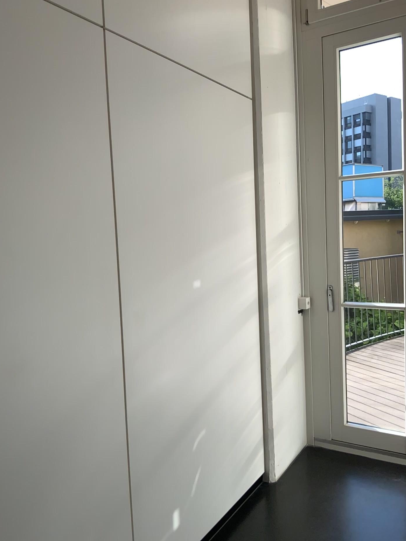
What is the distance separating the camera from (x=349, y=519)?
7.50 feet

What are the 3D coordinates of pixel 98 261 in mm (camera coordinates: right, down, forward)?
(-350, -30, 1562)

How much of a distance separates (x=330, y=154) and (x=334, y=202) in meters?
0.30

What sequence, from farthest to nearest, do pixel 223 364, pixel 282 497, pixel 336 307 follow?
pixel 336 307, pixel 282 497, pixel 223 364

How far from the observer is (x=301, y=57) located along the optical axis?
287cm

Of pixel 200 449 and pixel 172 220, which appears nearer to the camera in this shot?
pixel 172 220

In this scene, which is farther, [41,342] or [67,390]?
[67,390]

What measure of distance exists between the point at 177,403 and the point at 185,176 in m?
0.97

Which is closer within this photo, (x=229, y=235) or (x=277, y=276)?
(x=229, y=235)

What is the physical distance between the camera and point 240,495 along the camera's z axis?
2430mm

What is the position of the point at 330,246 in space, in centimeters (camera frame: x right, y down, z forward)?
(80, -15, 293)

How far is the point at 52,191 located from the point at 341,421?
2.42m

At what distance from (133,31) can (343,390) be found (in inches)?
93.8

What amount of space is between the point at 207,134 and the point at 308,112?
3.43ft

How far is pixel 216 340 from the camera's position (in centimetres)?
224

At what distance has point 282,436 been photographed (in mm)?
2790

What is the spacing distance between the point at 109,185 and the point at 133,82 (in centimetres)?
42

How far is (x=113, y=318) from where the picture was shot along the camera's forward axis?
1.63m

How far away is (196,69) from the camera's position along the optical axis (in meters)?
2.07

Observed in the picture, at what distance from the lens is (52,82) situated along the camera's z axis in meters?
1.39

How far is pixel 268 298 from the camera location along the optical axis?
266cm

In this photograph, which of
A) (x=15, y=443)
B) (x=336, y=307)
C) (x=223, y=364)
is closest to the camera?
(x=15, y=443)

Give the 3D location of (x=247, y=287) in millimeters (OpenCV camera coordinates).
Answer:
(238, 94, 2520)
